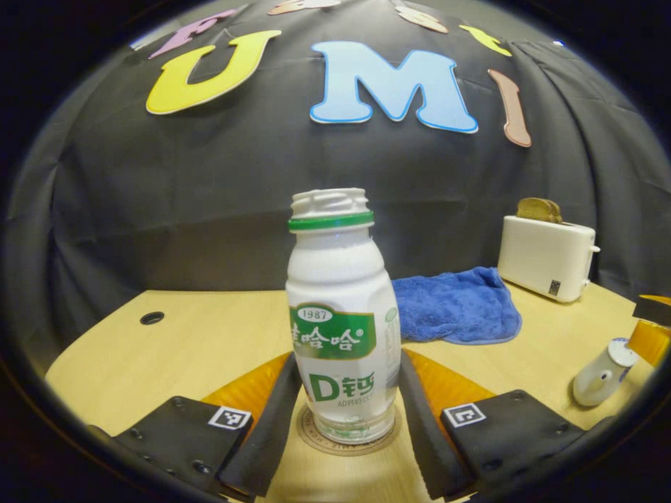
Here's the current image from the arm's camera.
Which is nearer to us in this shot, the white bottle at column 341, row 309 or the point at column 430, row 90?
The white bottle at column 341, row 309.
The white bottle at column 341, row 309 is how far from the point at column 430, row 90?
Around 57.6 cm.
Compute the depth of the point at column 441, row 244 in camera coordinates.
Around 47.1 cm.
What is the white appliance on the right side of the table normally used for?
Toasting slices of bread.
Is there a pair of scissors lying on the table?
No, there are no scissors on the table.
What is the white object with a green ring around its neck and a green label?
A plastic drink bottle.
